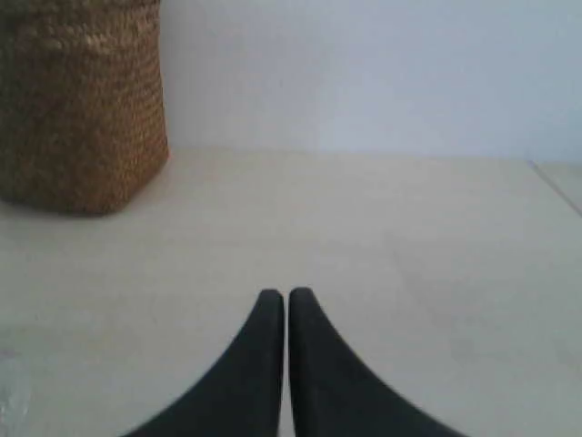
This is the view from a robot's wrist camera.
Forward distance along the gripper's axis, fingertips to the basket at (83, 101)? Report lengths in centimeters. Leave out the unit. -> 33.3
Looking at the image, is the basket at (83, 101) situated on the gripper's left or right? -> left
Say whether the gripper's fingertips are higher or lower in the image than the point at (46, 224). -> lower
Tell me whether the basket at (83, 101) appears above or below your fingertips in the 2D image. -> above
